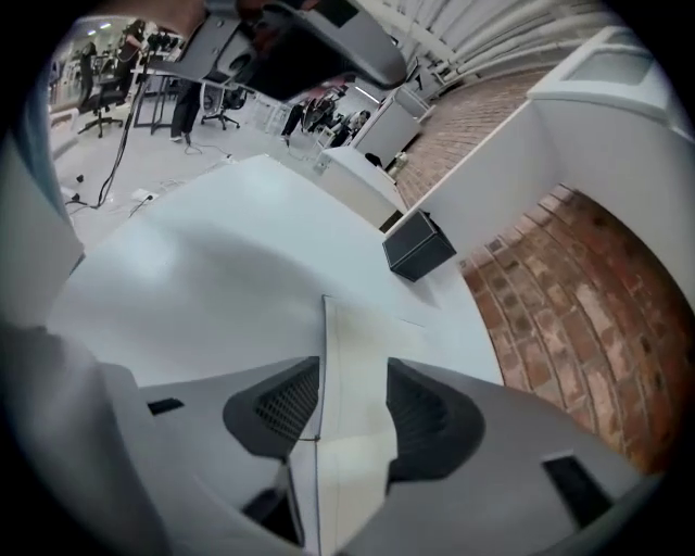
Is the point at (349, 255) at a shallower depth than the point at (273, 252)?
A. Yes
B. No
B
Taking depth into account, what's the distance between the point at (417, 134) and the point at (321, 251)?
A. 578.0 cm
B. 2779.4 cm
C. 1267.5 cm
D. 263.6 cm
D
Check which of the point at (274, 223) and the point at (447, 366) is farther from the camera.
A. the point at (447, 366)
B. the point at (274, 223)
A
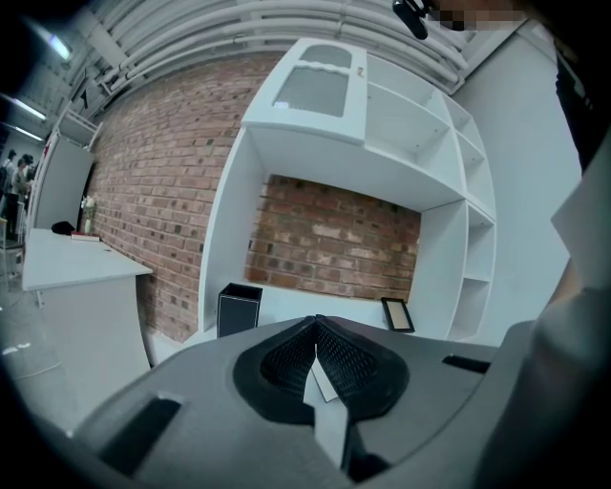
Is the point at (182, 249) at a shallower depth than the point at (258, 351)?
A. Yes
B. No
B
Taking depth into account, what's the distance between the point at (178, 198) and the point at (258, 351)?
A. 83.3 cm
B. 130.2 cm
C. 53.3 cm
A
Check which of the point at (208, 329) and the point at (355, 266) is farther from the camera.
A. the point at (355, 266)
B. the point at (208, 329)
A
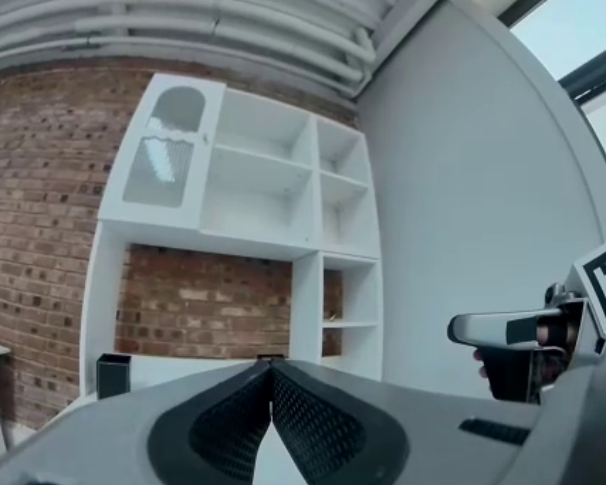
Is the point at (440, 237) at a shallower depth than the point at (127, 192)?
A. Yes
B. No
B
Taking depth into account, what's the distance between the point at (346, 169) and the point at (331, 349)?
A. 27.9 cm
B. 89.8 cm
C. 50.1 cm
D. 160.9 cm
B
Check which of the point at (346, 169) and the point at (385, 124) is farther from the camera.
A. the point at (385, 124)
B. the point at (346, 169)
A
